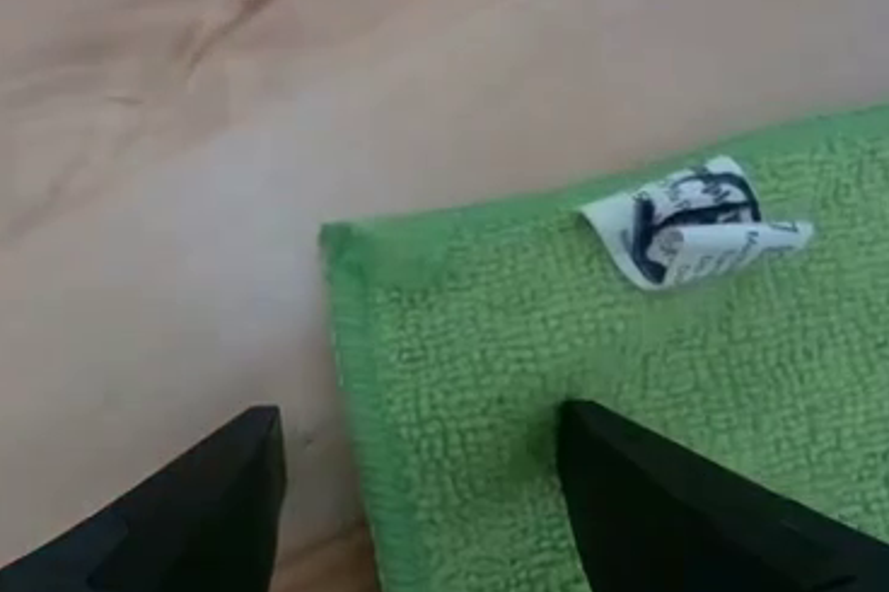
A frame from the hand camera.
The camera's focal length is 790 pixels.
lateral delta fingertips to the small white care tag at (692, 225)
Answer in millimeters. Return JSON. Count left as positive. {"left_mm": -38}
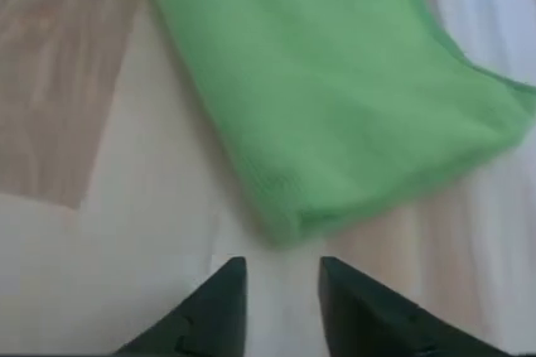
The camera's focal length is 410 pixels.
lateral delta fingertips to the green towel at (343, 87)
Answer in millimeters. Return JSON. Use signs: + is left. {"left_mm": -32}
